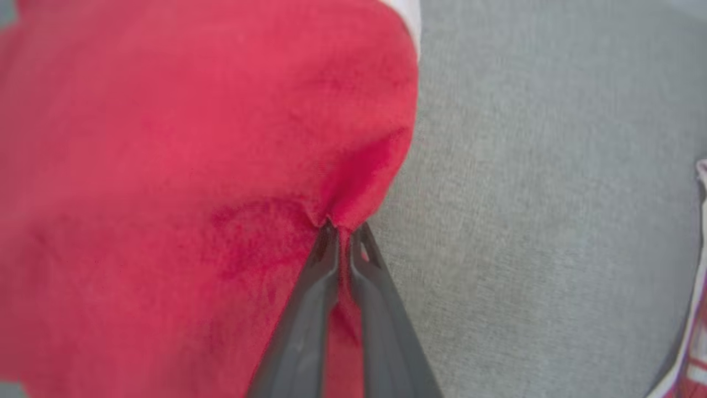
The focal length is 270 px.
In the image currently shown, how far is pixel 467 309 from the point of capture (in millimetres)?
127

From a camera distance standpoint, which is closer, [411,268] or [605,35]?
[411,268]

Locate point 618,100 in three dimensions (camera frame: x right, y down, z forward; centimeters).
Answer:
(15.5, -6.9, 15.0)

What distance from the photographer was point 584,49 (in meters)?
0.15

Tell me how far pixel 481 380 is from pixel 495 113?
13.3cm

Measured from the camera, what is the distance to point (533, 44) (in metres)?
0.15

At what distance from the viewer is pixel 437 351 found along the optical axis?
4.90 inches

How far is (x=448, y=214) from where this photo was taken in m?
0.13

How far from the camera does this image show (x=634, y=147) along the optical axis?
0.14 meters

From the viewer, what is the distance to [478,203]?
0.13 metres

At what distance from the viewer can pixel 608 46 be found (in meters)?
0.16

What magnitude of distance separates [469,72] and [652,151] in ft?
0.39

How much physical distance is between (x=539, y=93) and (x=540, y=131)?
0.02 m

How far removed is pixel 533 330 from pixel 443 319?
1.82 inches

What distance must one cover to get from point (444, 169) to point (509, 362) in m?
0.10

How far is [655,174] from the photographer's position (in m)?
0.14

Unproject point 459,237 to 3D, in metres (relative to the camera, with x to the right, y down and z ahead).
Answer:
(0.051, 0.008, 0.129)

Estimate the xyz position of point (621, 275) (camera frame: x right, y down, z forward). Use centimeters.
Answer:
(14.0, 2.9, 13.5)

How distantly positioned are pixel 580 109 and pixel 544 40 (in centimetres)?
4.6
